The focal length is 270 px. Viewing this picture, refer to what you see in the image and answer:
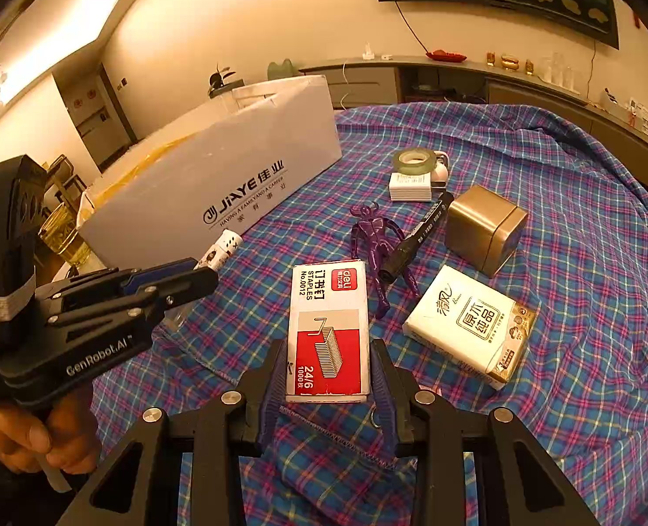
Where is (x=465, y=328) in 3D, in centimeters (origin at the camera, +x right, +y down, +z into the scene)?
(8.3, 3.8, 14.0)

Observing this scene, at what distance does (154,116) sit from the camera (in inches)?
123.71

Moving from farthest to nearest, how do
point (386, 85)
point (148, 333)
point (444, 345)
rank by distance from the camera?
point (386, 85), point (444, 345), point (148, 333)

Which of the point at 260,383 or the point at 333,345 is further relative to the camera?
the point at 333,345

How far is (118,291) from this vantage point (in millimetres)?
143

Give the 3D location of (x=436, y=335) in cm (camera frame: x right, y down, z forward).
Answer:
(6.5, 4.2, 14.4)

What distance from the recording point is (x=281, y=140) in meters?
0.264

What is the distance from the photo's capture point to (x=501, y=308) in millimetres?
139

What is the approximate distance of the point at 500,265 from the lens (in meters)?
0.174

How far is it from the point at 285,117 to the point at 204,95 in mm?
3066

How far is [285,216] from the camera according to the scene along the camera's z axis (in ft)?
0.942

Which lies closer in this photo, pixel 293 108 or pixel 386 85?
pixel 293 108

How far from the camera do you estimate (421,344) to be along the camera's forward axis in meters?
0.164

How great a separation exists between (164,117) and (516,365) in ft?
14.526

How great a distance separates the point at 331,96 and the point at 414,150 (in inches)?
59.50

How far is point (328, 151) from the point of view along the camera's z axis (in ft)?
1.078

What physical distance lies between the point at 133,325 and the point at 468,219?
0.213m

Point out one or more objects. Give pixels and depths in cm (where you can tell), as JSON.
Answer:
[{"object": "tissue pack", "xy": [470, 324], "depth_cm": 14.0}, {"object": "black marker", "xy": [417, 238], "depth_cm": 19.7}, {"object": "white charger block", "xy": [409, 186], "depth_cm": 25.0}, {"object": "blue plaid cloth", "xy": [590, 225]}, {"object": "gold tin", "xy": [485, 230], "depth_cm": 16.3}]
